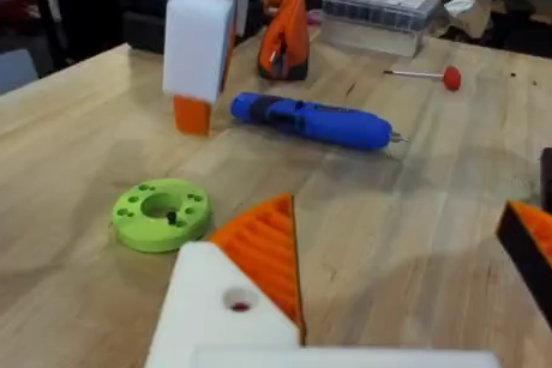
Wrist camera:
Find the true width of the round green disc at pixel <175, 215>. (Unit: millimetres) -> Close to 85 millimetres.
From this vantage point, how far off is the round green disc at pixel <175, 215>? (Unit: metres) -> Its depth is about 0.385 metres.
